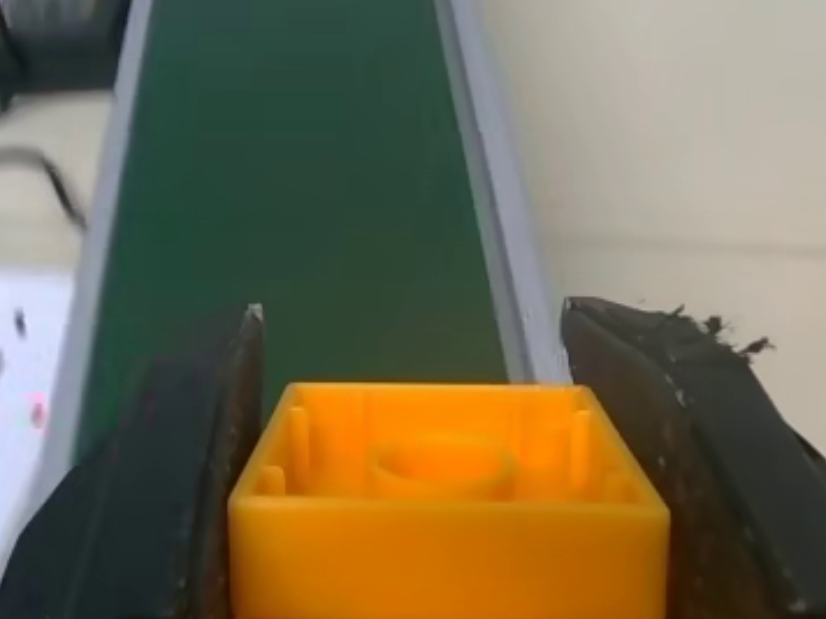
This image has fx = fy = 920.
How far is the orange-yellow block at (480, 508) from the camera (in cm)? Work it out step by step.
Physical span ≈ 3.2 cm
Edge pixels: (230, 504), (664, 511)
Apparent span = sqrt((664 - 230)^2 + (511 - 504)^2) = 434 px
Depth = focal length * physical span / apparent span = 920 * 3.2 / 434 = 6.8 cm
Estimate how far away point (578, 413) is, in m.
0.09
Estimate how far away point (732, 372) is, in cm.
7.7
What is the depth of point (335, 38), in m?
0.26
